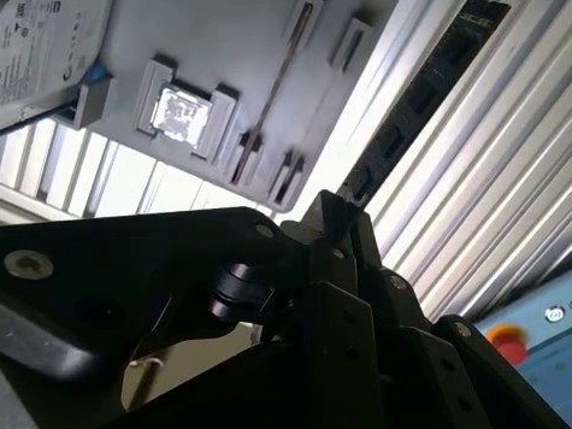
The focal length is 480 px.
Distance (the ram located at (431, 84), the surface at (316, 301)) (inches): 3
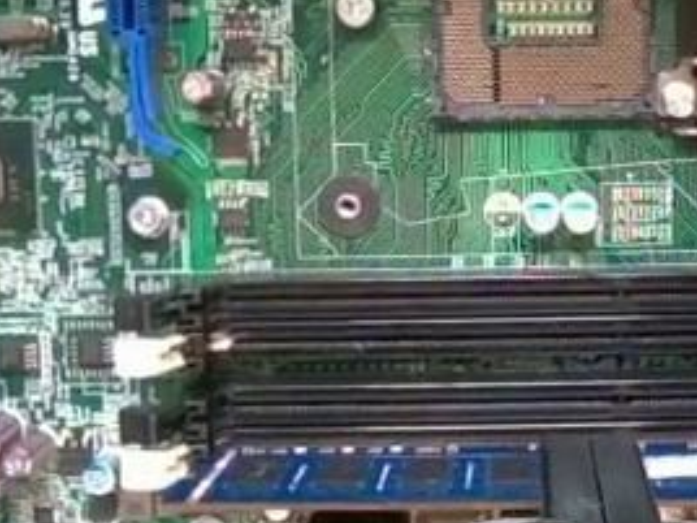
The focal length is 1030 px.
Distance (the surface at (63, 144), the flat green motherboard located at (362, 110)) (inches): 2
